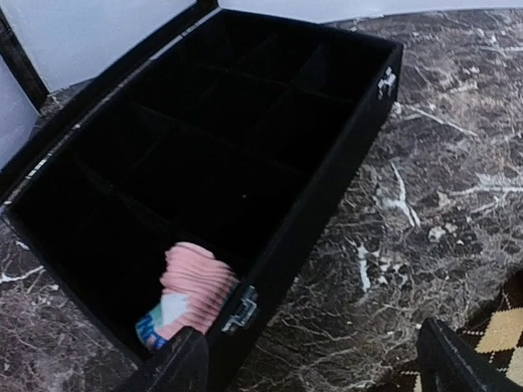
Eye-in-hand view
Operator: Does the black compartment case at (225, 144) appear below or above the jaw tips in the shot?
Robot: Above
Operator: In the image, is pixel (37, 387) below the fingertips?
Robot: Yes
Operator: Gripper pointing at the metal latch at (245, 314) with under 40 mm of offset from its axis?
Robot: No
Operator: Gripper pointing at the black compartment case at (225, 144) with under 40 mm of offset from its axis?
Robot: No
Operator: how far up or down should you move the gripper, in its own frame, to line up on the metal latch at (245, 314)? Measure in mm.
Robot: Down: 66 mm
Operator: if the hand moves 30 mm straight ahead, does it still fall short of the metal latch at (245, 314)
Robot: Yes
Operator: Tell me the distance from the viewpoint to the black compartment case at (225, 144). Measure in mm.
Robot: About 286 mm
